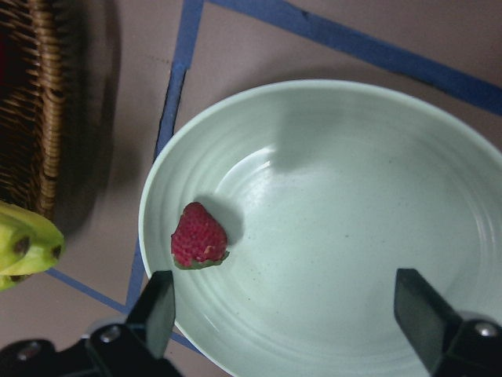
Is the strawberry located at 199,237 outside the sphere of radius 0.9 in centered on the gripper fingertips?
A. Yes
B. No

A

In the camera image, which side of the hand is the plate located at 337,184 on: right or left?
A. left
B. right

B

